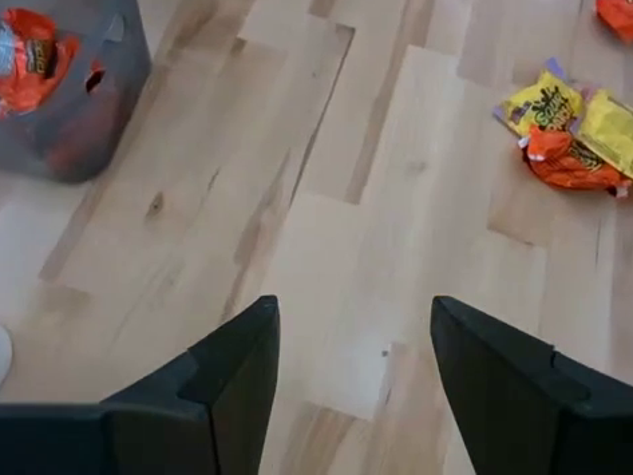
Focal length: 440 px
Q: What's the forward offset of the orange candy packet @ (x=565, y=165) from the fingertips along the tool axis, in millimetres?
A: 206
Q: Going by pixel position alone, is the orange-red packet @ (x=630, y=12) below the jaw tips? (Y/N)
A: N
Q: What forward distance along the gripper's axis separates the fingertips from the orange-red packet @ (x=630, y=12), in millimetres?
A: 303
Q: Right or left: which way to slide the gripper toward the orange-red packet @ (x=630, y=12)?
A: right
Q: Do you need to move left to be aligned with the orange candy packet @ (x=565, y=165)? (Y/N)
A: N
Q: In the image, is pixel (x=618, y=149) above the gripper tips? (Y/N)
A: Y
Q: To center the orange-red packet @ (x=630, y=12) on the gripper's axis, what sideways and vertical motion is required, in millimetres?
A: right by 248, up by 110
